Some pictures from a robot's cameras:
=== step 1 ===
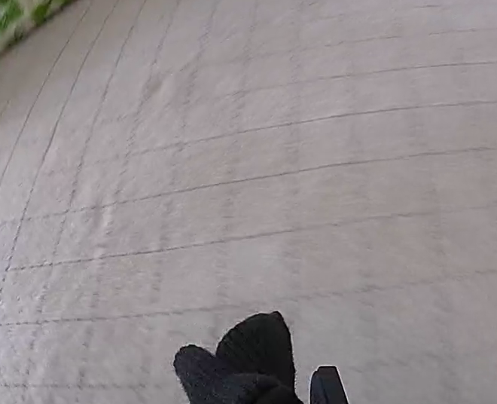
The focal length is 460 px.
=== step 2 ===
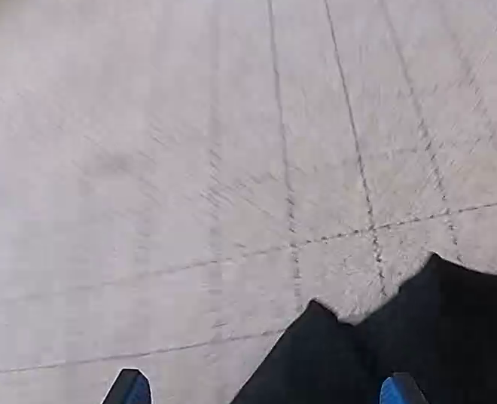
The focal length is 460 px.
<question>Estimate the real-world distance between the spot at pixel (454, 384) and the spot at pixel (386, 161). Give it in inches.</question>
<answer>~4.0 inches</answer>
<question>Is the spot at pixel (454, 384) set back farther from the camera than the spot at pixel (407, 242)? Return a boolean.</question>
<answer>False</answer>
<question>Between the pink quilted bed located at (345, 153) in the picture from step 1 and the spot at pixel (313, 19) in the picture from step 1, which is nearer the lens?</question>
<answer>The pink quilted bed located at (345, 153) in the picture from step 1</answer>
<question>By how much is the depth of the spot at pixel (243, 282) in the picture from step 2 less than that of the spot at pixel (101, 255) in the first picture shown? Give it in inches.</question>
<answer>2.2 inches</answer>
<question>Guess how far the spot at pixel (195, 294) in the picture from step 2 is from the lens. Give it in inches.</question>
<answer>~7.4 inches</answer>
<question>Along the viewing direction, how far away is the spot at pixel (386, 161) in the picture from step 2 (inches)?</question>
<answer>~8.0 inches</answer>
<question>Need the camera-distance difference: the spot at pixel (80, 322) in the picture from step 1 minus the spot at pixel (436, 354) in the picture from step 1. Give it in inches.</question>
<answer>~1.7 inches</answer>
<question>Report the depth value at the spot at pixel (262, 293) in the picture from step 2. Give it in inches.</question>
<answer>~7.2 inches</answer>
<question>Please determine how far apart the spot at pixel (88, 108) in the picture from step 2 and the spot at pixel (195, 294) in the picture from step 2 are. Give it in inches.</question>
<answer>~5.4 inches</answer>
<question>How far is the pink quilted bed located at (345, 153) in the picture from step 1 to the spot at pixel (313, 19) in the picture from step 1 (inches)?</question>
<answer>~5.2 inches</answer>
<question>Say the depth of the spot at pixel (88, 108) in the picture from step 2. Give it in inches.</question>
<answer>~10.2 inches</answer>
